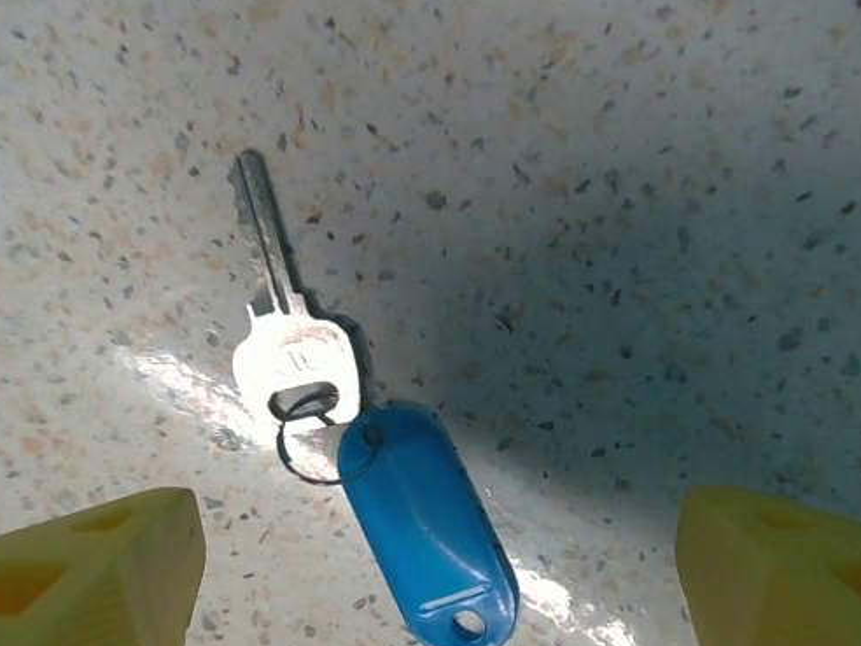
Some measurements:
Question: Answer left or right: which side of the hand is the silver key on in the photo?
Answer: Left.

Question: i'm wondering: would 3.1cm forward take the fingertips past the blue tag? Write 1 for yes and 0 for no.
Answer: 1

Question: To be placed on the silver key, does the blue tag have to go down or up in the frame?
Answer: Up.

